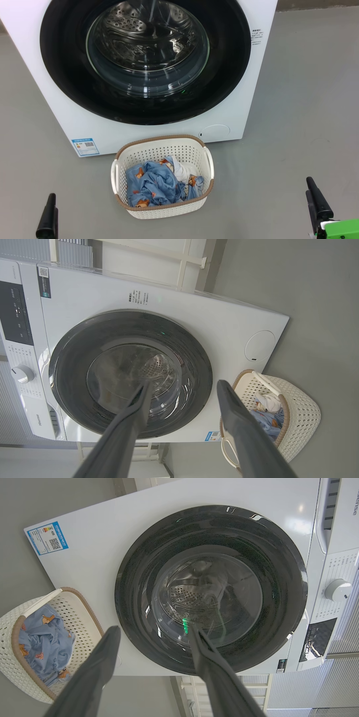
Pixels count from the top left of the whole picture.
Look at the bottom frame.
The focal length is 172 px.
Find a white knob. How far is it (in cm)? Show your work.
Location: (338, 589)
Opposite edges: (333, 601), (343, 579)
Apparent size = √((343 − 333)² + (601 − 579)²) = 24 px
True size ≈ 5.2 cm
Depth = focal length × true size / apparent size = 172 × 5.2 / 24 = 37.3 cm
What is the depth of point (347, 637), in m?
1.394
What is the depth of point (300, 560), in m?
0.332
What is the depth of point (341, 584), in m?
0.369
